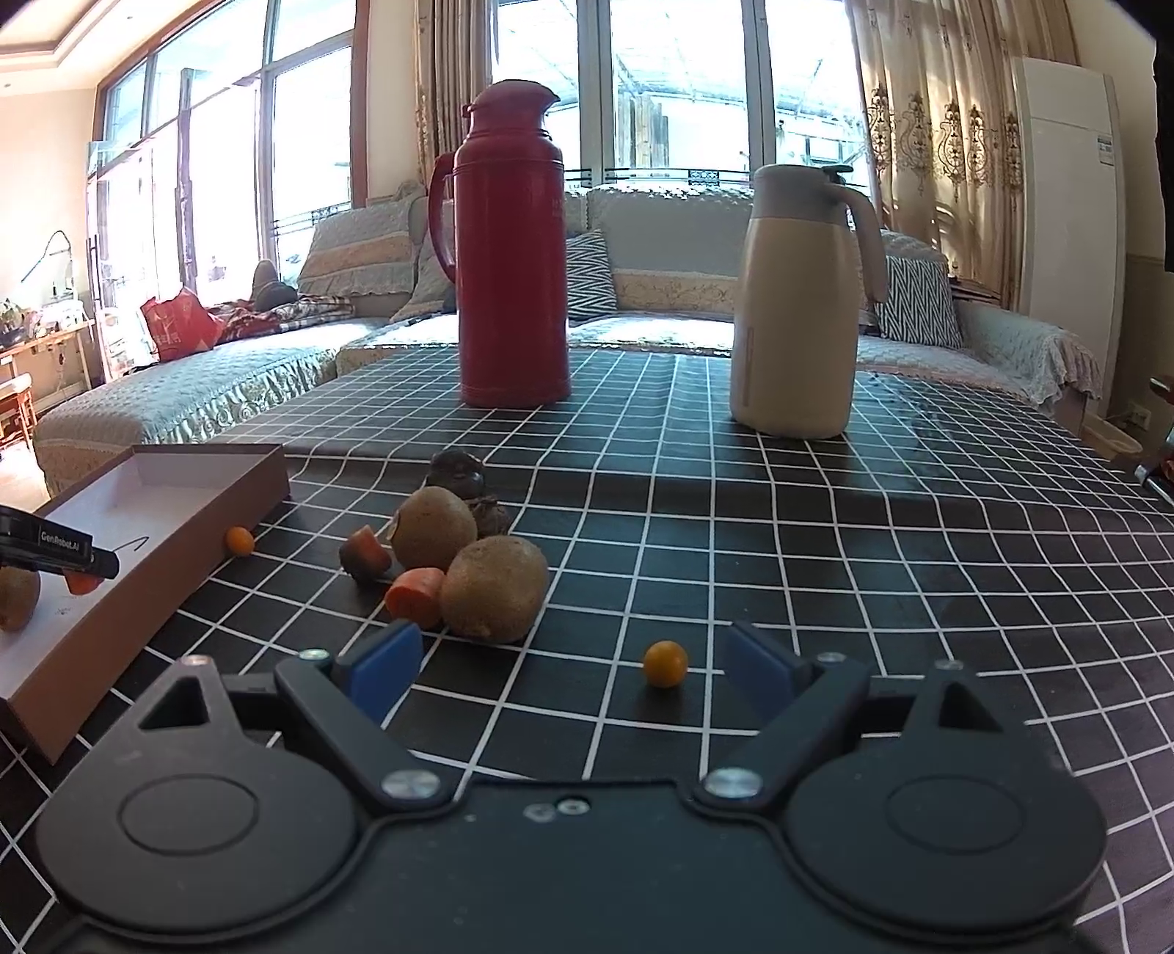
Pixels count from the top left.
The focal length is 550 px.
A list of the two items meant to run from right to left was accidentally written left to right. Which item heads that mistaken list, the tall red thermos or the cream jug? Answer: the tall red thermos
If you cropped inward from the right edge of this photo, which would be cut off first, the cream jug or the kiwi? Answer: the cream jug
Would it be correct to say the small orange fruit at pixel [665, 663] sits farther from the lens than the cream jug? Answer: no
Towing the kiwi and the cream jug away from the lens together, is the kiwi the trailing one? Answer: yes
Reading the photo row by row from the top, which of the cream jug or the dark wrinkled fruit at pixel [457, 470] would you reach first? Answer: the cream jug
